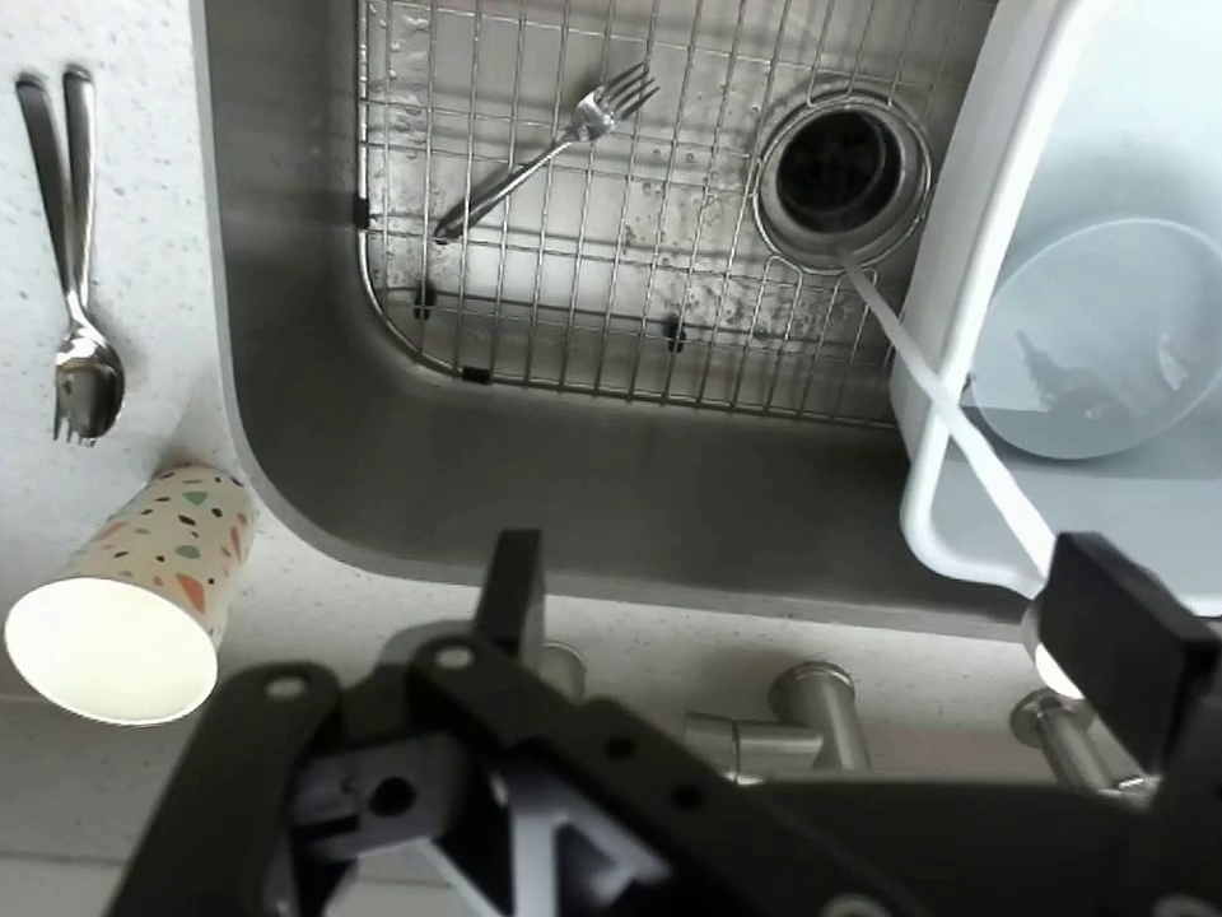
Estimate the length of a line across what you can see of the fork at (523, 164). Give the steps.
Physical size ≈ 18.3 cm
Opposite edges: (434, 229), (650, 75)
Apparent size = √((650 - 434)² + (229 - 75)²) = 265 px
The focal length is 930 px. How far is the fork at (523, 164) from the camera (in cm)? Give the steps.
Depth = focal length × physical size / apparent size = 930 × 18.3 / 265 = 64.2 cm
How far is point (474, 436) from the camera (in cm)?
68.0
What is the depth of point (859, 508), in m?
0.682
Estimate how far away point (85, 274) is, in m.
0.431
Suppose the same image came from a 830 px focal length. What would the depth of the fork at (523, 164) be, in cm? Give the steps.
Depth = focal length × physical size / apparent size = 830 × 18.3 / 265 = 57.3 cm
